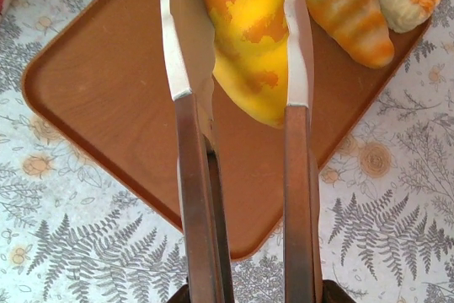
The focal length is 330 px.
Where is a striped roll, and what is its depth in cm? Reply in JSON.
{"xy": [350, 16], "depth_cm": 32.9}
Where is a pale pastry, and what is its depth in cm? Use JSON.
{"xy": [405, 1], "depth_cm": 33.5}
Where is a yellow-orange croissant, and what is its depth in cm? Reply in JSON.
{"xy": [249, 50], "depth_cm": 13.3}
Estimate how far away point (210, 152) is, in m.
0.093
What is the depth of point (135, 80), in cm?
31.3
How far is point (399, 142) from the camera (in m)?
0.369
